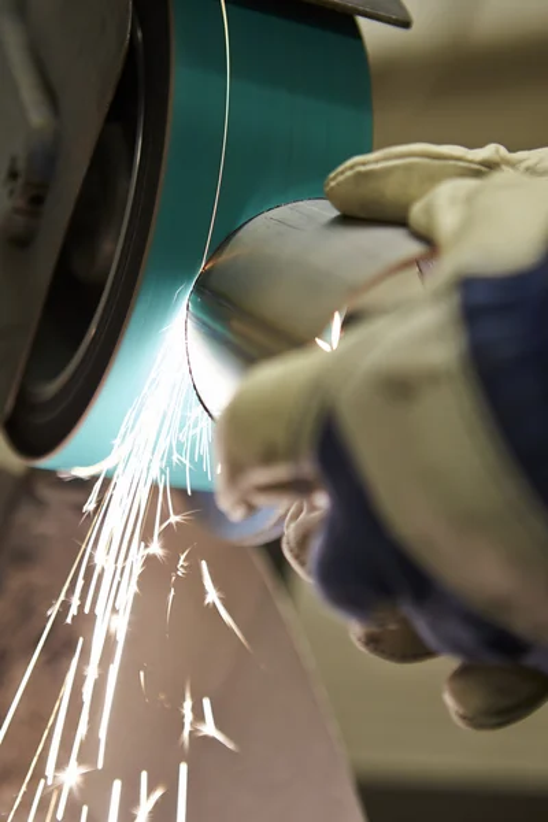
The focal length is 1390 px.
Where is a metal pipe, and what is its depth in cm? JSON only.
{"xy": [280, 288], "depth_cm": 53.9}
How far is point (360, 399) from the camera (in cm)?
38.9
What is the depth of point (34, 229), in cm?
72.1
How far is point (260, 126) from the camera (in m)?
0.701
